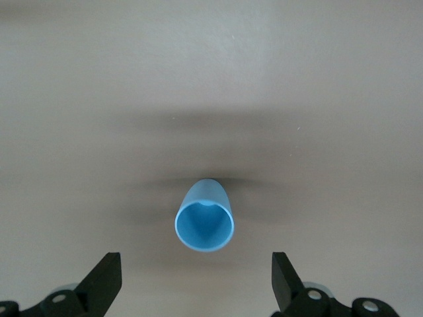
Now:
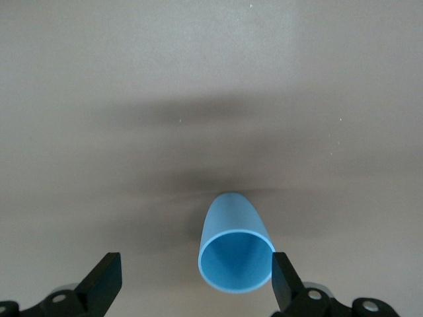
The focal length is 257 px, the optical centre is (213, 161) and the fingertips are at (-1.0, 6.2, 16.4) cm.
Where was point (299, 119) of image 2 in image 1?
[266, 126]
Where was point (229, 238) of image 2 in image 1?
[203, 214]
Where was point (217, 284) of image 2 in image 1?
[189, 243]
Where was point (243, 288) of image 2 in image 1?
[208, 248]
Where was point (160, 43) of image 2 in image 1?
[163, 58]
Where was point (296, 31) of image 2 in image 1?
[266, 58]
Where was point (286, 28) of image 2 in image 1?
[259, 55]
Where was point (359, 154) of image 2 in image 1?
[314, 157]
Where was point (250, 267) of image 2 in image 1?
[216, 234]
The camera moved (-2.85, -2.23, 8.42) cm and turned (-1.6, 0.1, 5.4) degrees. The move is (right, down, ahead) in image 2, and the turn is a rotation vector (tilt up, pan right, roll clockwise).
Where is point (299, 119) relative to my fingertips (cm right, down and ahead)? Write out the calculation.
In image 1: (266, 126)
Lens distortion: small
Without the rotation = (266, 126) rotated by (1.6, -0.1, -5.4) degrees = (262, 114)
Disparity in x = 262 − 299 = -37 px
Pixels from centre = 262 − 213 = 49 px
Depth = (focal length × move right − pixels from centre × move ahead) ÷ disparity = (257 × (-2.85) − 49 × 8.42) ÷ (-37) = (-732.45 − 412.58) ÷ (-37) = -1145.03 ÷ (-37) = 30.9 cm
Right of the camera = (x − centre x) × depth ÷ focal length = (299 − 213) × 30.9 ÷ 257 = 10.3 cm
Down from the camera = (y − centre y) × depth ÷ focal length = (119 − 161) × 30.9 ÷ 257 = -5.0 cm
Offset = (right, down, depth) − fingertips = (10.3, -5.0, 30.9) − (-1.0, 6.2, 16.4) = (11.3, -11.2, 14.5) cm
Between the fingers? no
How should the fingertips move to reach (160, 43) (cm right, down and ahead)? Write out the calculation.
In image 1: (163, 58)
Lens distortion: small
Without the rotation = (163, 58) rotated by (1.6, -0.1, -5.4) degrees = (152, 55)
Disparity in y = 55 − 43 = 12 px
Pixels from centre = 55 − 161 = -106 px
Depth = (focal length × move down − pixels from centre × move ahead) ÷ disparity = (257 × (-2.23) − (-106) × 8.42) ÷ 12 = (-573.11 − (-892.52)) ÷ 12 = 319.41 ÷ 12 = 26.6 cm
Right of the camera = (x − centre x) × depth ÷ focal length = (160 − 213) × 26.6 ÷ 257 = -5.5 cm
Down from the camera = (y − centre y) × depth ÷ focal length = (43 − 161) × 26.6 ÷ 257 = -12.2 cm
Offset = (right, down, depth) − fingertips = (-5.5, -12.2, 26.6) − (-1.0, 6.2, 16.4) = (-4.5, -18.4, 10.2) cm
Between the fingers? no
